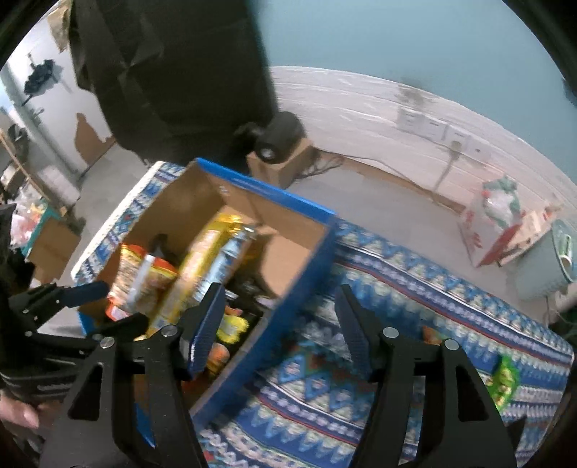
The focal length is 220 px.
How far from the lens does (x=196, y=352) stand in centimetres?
6.9

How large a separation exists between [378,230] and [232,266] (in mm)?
619

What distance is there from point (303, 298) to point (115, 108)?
0.758 meters

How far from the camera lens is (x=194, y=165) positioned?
1.006 ft

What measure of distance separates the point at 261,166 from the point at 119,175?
1.239 metres

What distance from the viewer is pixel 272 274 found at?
0.313 meters

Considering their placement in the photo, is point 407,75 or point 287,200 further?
point 407,75

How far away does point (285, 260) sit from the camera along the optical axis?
0.319 m

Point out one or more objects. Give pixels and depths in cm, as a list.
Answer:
- bench (415,284): 25.3 cm

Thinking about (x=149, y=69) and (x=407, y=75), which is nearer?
(x=149, y=69)

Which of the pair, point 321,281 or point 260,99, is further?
point 260,99

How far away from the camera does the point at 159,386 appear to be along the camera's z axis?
47 millimetres

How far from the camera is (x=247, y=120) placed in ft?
2.549

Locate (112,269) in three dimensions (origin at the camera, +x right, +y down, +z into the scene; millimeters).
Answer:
(-241, 53, 253)

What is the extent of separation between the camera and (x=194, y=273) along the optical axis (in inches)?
10.18

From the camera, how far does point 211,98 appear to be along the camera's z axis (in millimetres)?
602

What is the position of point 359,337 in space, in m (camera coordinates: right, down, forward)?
(0.032, 0.042, 0.078)
